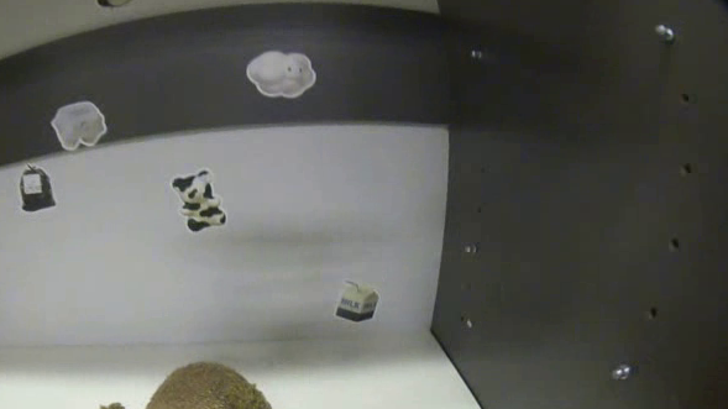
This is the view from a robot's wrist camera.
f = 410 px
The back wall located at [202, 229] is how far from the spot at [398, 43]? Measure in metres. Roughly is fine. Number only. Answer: 0.24
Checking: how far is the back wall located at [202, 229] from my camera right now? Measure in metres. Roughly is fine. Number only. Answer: 0.30
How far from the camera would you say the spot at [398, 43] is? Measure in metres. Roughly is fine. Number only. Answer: 0.30
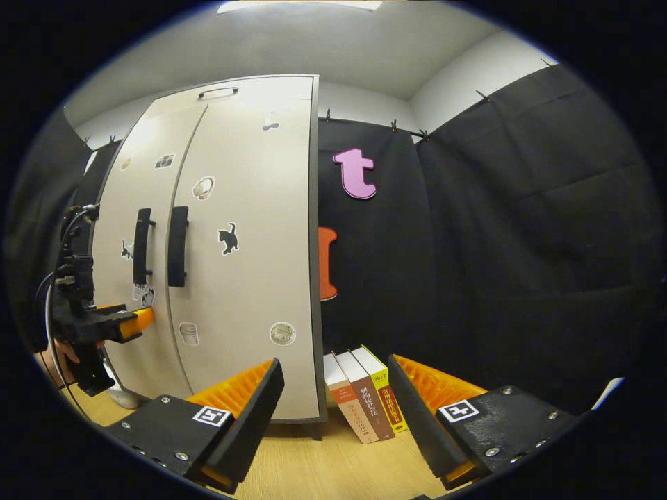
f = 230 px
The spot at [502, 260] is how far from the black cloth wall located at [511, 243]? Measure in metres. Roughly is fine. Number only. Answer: 0.08
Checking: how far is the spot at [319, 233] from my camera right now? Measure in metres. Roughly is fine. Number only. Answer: 0.91
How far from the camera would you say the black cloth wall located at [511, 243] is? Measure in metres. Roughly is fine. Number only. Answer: 0.65
